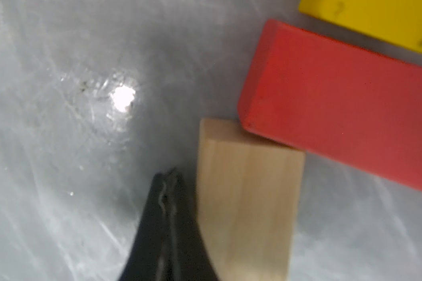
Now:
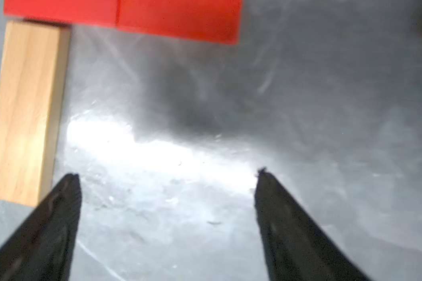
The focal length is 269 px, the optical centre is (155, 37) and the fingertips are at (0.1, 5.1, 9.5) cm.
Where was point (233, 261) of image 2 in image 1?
out of view
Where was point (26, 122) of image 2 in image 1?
out of view
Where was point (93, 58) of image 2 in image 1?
[345, 200]
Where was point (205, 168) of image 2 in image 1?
out of view
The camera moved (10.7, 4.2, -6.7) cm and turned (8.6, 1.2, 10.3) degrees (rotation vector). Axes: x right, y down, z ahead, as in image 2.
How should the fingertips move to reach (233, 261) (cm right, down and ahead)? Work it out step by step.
Same point in image 1: out of view, so can't triangulate
Depth by eye ≈ 14.8 cm
Right of the camera ≈ 4.3 cm
Down from the camera ≈ 11.5 cm
From the fingertips = (right, down, depth) - fingertips = (4.3, 11.5, 14.8) - (0.1, 5.1, 9.5) = (4.2, 6.4, 5.3) cm
Would closing now pinch that exact spot? no
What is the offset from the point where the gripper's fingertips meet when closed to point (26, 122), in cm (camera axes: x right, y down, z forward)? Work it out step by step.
Same point in image 1: out of view, so can't triangulate
Depth by eye ≈ 14.0 cm
Right of the camera ≈ -6.8 cm
Down from the camera ≈ 4.2 cm
From the fingertips = (right, down, depth) - fingertips = (-6.8, 4.2, 14.0) - (0.1, 5.1, 9.5) = (-6.9, -0.9, 4.5) cm
Would closing now pinch that exact spot? no
